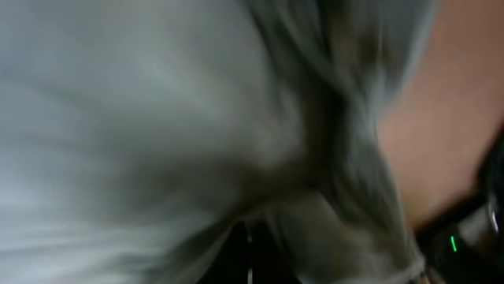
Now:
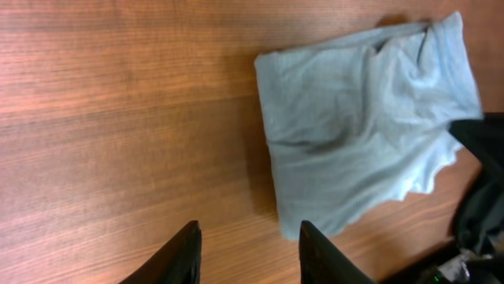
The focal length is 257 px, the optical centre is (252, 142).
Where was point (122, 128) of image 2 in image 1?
out of view
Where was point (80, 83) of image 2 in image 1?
out of view
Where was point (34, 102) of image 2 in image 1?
out of view
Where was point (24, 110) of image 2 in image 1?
out of view
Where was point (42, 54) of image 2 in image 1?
out of view
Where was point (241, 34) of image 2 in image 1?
out of view
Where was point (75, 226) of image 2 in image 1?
out of view
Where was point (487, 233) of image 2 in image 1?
out of view
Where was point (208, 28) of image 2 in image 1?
out of view
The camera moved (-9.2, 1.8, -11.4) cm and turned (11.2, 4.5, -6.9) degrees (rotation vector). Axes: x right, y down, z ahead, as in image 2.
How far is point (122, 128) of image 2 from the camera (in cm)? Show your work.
Match in image 1: out of view, so can't triangulate
Depth by eye: about 17.9 cm
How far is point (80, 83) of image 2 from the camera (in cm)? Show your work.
Match in image 1: out of view, so can't triangulate
Depth by eye: about 16.0 cm
